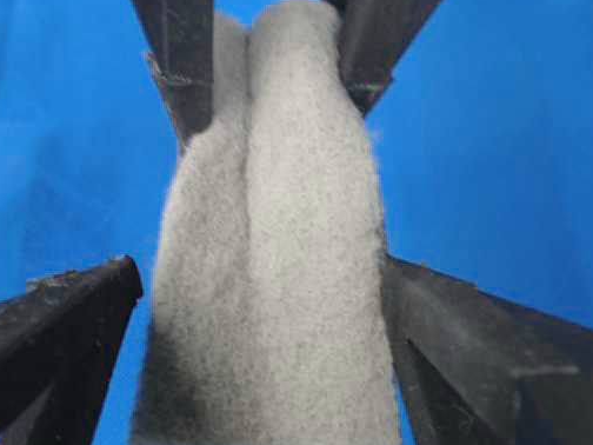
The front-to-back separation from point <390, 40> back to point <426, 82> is 19.2 centimetres.
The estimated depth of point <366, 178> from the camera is 16.4 centimetres.
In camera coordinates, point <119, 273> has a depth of 15.0 centimetres.
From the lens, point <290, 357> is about 15.4 centimetres away.
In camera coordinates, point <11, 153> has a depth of 32.6 centimetres.
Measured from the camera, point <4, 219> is 31.2 centimetres away.
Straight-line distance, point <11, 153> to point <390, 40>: 21.2 centimetres.
